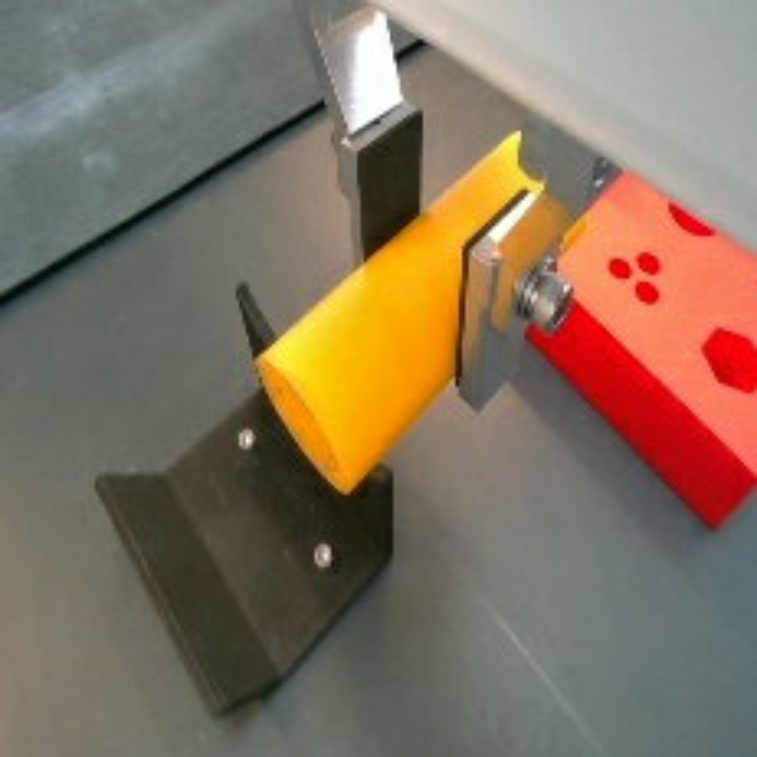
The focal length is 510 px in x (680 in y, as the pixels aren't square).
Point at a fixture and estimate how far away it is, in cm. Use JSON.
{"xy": [234, 558], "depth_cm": 28.2}
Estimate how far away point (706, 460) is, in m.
0.29
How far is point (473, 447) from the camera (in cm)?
32.5
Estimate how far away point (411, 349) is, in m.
0.14
